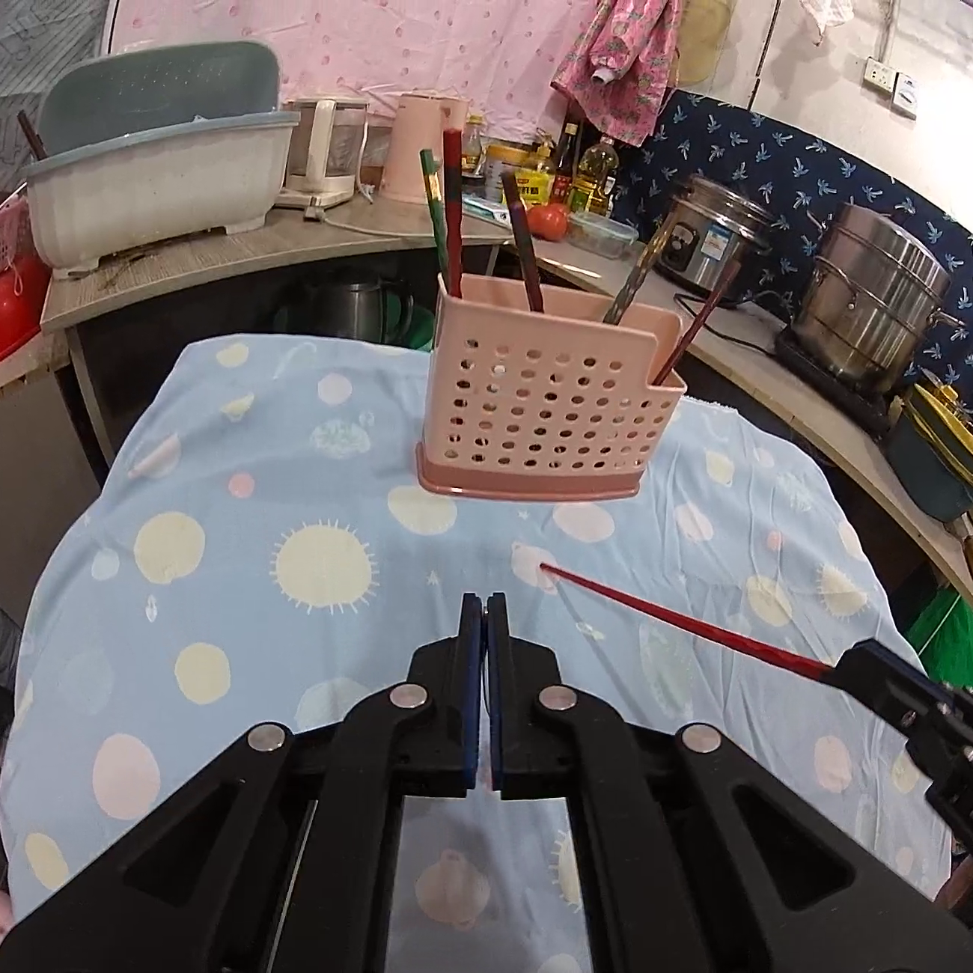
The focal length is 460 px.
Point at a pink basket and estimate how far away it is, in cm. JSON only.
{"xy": [540, 406], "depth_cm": 30.0}
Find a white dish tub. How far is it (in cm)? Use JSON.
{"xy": [144, 187], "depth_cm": 36.6}
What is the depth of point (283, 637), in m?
0.234
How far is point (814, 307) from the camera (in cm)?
65.3
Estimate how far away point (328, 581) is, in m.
0.267
